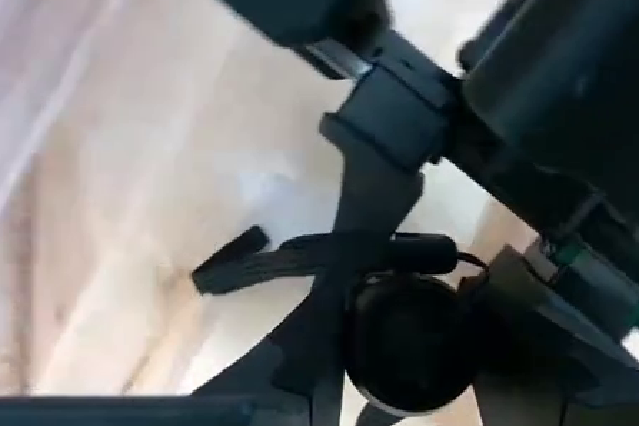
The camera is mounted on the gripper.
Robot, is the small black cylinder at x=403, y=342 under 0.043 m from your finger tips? Yes.
